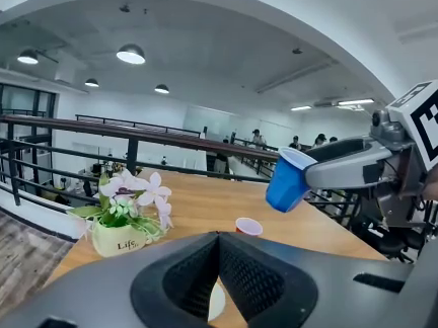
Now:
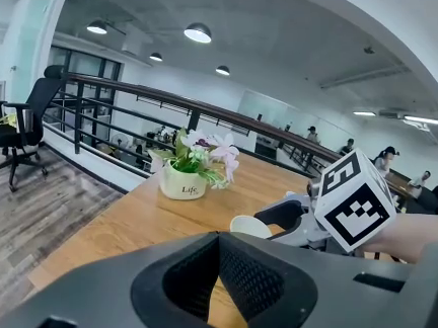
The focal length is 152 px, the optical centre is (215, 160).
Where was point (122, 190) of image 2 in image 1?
[72, 240]
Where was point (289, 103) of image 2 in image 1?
[230, 112]
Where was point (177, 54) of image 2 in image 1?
[113, 77]
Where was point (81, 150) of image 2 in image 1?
[21, 200]
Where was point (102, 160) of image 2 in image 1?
[46, 209]
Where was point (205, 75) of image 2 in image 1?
[144, 96]
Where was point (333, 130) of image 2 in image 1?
[275, 129]
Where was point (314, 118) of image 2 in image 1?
[257, 121]
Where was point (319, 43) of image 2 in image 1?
[251, 51]
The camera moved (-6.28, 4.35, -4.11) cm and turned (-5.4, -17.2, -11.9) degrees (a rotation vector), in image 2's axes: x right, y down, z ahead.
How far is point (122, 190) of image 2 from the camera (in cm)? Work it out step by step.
Same point in image 1: (72, 240)
Lens distortion: too large to triangulate
Depth by eye ≈ 133.8 cm
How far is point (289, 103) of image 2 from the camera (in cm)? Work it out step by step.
Same point in image 1: (230, 112)
Lens distortion: too large to triangulate
Depth by eye ≈ 582.2 cm
